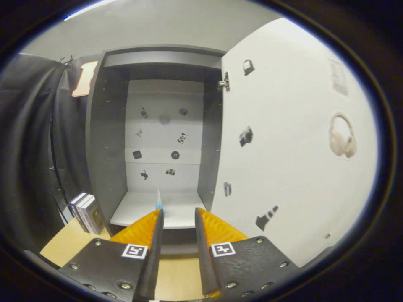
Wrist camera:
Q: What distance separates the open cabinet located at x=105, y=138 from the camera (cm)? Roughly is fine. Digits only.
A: 37
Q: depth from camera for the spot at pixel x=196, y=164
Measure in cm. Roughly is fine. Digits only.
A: 66
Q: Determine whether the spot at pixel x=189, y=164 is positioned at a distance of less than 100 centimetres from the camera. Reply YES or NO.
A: YES
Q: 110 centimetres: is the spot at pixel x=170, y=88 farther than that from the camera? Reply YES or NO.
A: NO
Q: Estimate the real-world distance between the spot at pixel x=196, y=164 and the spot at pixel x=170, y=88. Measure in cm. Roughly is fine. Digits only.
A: 44
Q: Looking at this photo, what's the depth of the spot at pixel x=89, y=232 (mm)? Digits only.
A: 417
